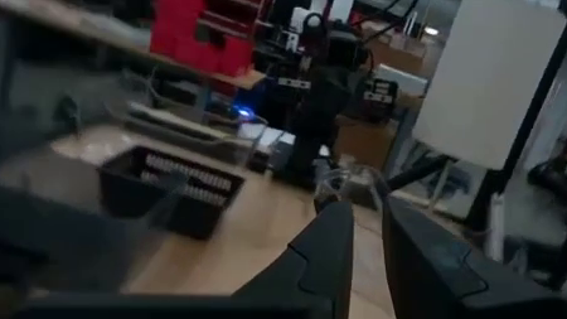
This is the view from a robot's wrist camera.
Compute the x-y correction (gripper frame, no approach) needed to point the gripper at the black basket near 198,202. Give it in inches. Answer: 6.6 inches to the left, then 6.4 inches down
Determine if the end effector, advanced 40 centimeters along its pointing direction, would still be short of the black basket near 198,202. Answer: no
